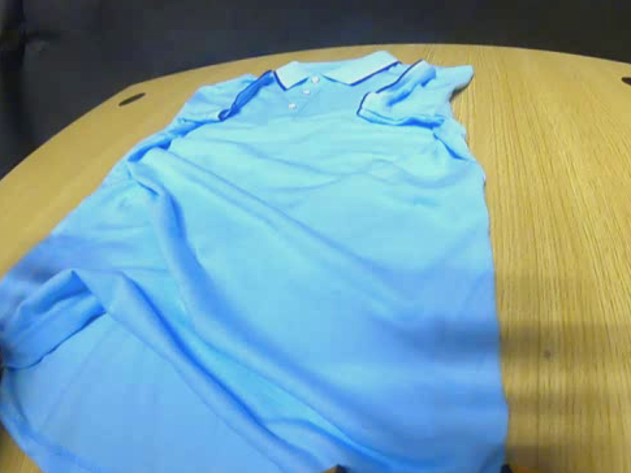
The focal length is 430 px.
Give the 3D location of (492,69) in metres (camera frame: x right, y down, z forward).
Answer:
(0.213, -0.260, 0.475)

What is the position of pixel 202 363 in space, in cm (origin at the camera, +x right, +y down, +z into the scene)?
(-5.4, 6.2, 17.8)

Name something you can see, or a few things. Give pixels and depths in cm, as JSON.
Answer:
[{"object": "shirt", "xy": [284, 277], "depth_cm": 21.2}]

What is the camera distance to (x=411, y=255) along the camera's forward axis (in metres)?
0.208

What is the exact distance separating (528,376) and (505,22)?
0.642 m

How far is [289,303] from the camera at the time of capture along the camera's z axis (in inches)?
7.75

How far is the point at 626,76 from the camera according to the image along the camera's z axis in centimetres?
44.2

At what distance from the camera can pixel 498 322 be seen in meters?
0.169

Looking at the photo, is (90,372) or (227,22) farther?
(227,22)

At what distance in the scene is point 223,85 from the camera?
55.1 centimetres

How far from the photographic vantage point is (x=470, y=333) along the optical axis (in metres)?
0.165

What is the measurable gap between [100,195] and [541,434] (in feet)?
1.253

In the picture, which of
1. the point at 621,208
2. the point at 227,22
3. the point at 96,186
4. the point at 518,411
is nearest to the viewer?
the point at 518,411

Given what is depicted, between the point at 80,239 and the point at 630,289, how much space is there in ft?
1.222

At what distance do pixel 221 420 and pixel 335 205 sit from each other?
0.155m

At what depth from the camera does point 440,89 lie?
398 millimetres

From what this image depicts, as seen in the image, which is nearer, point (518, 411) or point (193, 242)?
point (518, 411)

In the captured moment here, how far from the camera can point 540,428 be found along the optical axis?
12.4 centimetres
